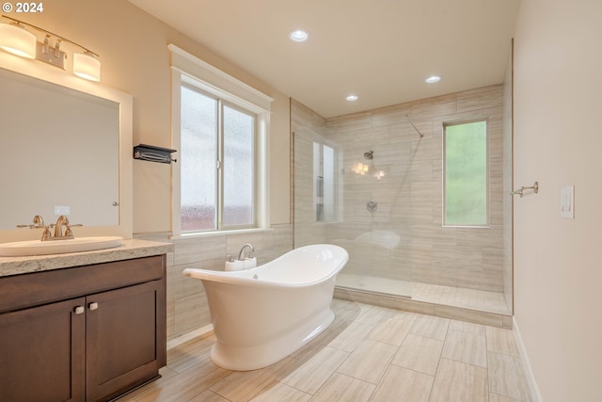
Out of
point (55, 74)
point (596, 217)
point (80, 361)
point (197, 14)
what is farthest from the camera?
point (197, 14)

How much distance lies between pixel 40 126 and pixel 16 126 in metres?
0.11

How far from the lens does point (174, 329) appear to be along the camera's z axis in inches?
93.2

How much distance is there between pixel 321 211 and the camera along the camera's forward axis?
408 cm

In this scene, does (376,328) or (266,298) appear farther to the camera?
(376,328)

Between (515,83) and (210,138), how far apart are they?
9.59ft

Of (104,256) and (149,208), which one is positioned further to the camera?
(149,208)

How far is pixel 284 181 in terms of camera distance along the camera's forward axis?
12.2ft

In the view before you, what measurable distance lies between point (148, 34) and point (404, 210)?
3284mm

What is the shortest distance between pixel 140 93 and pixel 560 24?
8.57ft

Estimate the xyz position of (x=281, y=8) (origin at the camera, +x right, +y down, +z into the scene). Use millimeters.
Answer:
(-150, -1504, 2109)

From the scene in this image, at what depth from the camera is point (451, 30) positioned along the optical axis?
2.36m

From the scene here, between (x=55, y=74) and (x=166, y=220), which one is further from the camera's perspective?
(x=166, y=220)

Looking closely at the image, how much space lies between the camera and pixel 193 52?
2539 millimetres

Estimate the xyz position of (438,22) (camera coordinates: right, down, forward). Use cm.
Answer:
(114, -148, 224)

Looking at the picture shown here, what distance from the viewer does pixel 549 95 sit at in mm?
1368

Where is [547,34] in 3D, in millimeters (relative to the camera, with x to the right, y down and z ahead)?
(1275, -860, 1396)

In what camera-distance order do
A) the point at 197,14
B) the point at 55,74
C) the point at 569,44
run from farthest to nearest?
the point at 197,14 > the point at 55,74 > the point at 569,44

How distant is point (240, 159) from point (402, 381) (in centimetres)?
264

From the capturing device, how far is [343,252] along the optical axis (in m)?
3.21

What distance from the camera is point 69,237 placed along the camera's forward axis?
162 centimetres

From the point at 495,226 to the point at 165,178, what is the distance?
383 cm

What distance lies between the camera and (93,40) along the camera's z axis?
189 cm
